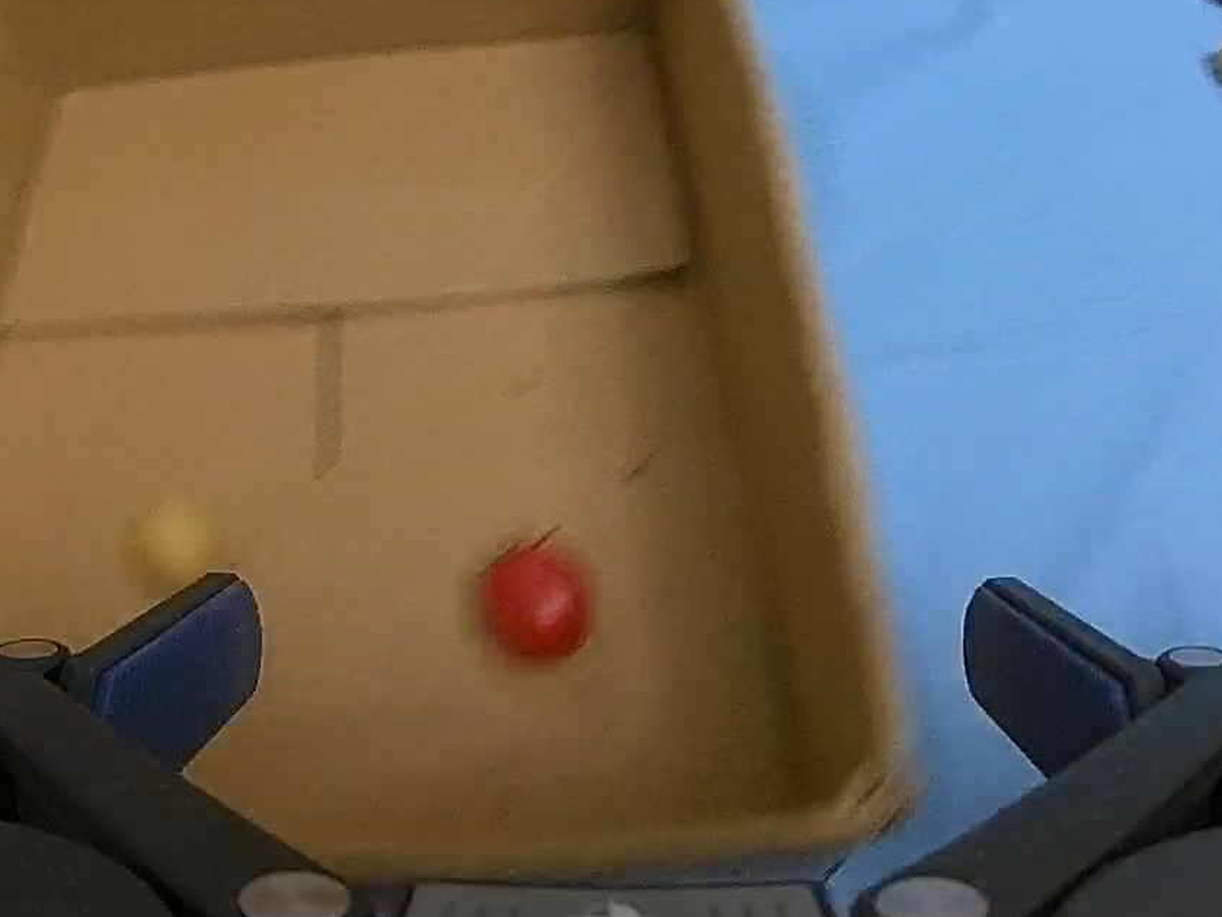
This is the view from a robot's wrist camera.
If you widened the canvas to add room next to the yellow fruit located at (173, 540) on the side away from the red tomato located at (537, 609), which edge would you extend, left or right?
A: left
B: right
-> A: left
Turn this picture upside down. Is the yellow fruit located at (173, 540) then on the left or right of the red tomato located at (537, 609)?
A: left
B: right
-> B: right
